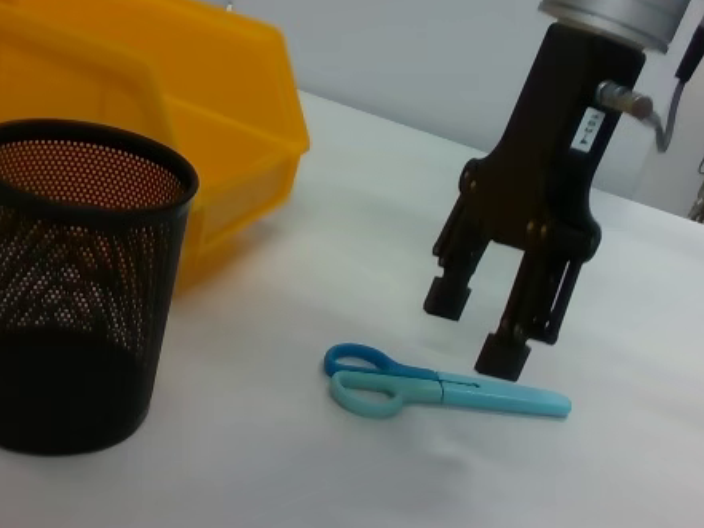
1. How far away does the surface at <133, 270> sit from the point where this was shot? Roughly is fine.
14 inches
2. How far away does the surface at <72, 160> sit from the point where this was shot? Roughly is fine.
15 inches
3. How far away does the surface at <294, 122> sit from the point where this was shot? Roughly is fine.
22 inches
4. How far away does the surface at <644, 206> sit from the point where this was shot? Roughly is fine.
33 inches
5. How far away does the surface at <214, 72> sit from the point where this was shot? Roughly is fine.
22 inches
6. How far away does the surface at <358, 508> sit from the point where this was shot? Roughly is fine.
15 inches
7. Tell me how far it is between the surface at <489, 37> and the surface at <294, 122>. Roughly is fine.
14 inches
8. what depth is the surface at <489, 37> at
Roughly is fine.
34 inches
